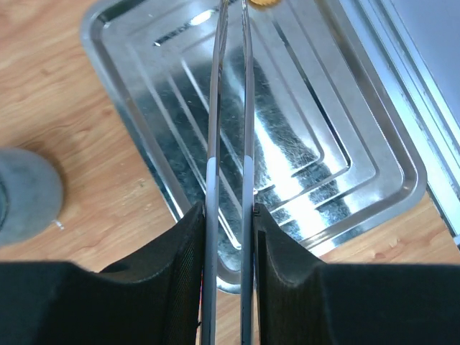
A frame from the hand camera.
**whats the distance gripper tips -> the steel tray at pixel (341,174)**
21.6 centimetres

**Quick one: is the grey mug leftward of the tool tip? Reply YES or NO.**
YES

